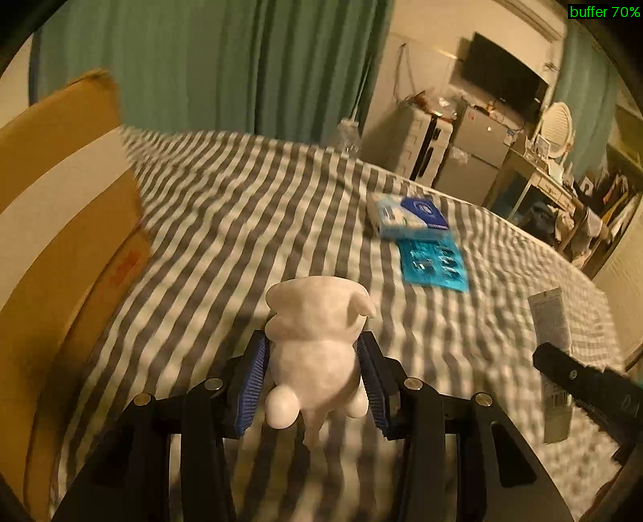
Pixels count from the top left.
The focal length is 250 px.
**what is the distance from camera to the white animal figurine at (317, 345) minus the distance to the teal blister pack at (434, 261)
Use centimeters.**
-9.7 cm

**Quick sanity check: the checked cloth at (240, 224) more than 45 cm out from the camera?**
no

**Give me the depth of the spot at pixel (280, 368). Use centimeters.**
9.7 cm

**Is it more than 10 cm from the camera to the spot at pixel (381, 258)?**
yes

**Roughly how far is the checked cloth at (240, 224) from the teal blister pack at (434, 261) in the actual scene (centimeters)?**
16.9 cm

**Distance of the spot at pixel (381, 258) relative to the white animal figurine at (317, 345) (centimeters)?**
12.1 cm

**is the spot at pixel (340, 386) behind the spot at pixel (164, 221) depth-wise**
no

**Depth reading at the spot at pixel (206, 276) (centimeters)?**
16.6 cm

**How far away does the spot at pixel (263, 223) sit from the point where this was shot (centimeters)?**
20.5 cm

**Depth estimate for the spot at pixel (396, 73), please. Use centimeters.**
115.7 cm

